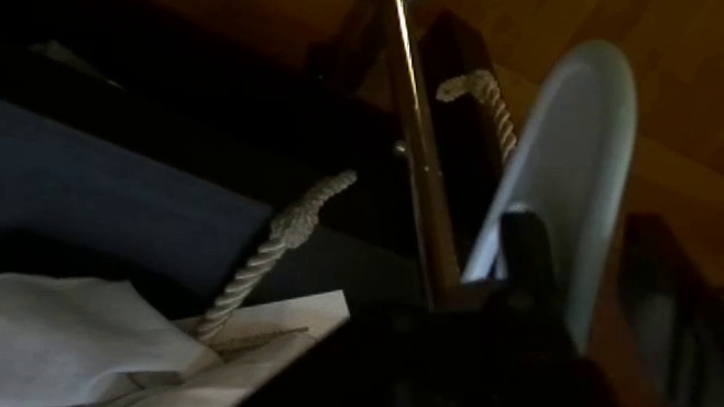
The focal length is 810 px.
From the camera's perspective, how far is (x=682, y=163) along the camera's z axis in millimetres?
938

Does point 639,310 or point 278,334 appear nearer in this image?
point 639,310

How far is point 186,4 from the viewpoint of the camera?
31.55 inches

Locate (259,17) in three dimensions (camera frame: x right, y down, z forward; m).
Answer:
(-0.101, -0.186, 0.810)

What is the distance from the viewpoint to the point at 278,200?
1.379ft

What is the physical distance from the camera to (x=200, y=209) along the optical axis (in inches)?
16.27

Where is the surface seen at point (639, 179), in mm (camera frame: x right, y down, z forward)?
(335, -28, 948)

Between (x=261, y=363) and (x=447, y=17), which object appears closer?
(x=261, y=363)

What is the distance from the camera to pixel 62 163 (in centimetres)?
39.4

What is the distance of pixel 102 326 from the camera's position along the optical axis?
0.413 meters

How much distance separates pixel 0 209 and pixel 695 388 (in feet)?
1.186

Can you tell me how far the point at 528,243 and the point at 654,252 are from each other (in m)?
0.023

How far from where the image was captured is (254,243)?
16.81 inches

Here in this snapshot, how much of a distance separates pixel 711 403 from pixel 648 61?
2.645 ft

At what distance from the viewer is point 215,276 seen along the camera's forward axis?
43.7 cm

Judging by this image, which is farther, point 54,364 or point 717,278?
point 717,278

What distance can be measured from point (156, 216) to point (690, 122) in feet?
2.278

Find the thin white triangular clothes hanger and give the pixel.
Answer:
[573, 152]
